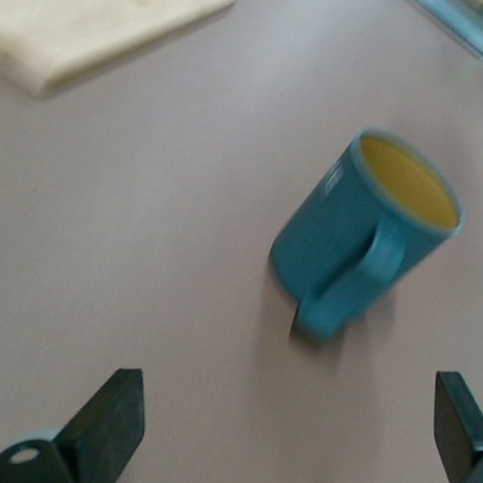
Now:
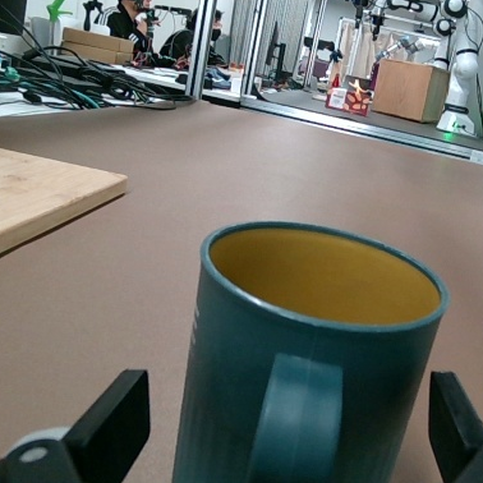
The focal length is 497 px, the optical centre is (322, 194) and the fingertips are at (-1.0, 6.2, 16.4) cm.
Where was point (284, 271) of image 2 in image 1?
[383, 164]
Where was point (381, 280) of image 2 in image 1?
[432, 191]
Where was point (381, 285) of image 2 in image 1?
[431, 194]
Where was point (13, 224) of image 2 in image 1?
[158, 24]
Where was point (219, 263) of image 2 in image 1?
[362, 149]
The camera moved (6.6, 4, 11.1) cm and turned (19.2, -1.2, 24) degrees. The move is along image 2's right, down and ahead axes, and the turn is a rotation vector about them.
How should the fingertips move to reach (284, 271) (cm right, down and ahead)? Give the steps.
Match in image 1: (383, 164)
Lens distortion: small
Corrected for the turn = (383, 164) rotated by (-19.2, 1.2, -24) degrees = (413, 303)
Shift in x = 413 - 284 = 129 px
Pixels from centre = 413 - 322 = 91 px
Depth = (focal length · move right - pixels from centre · move ahead) / shift = (497 · 6.6 - 91 · 11.1) / 129 = (3280.2 - 1010.1) / 129 = 2270.1 / 129 = 17.6 cm
Right of the camera = (x - centre x) · depth / focal length = (284 - 322) · 17.6 / 497 = -1.3 cm
Down from the camera = (y - centre y) · depth / focal length = (271 - 194) · 17.6 / 497 = 2.7 cm
Offset = (right, down, depth) - fingertips = (-1.3, 2.7, 17.6) - (-1.0, 6.2, 16.4) = (-0.3, -3.5, 1.2) cm
Would closing now pinch that exact spot? no
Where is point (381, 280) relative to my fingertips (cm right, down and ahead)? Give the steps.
Match in image 1: (432, 191)
Lens distortion: small
Corrected for the turn = (432, 191) rotated by (-19.2, 1.2, -24) degrees = (472, 309)
Shift in x = 472 - 381 = 91 px
Pixels from centre = 472 - 322 = 150 px
Depth = (focal length · move right - pixels from centre · move ahead) / shift = (497 · 6.6 - 150 · 11.1) / 91 = (3280.2 - 1665) / 91 = 1615.2 / 91 = 17.7 cm
Right of the camera = (x - centre x) · depth / focal length = (381 - 322) · 17.7 / 497 = 2.1 cm
Down from the camera = (y - centre y) · depth / focal length = (280 - 194) · 17.7 / 497 = 3.1 cm
Offset = (right, down, depth) - fingertips = (2.1, 3.1, 17.7) - (-1.0, 6.2, 16.4) = (3.1, -3.1, 1.3) cm
Would closing now pinch that exact spot? no
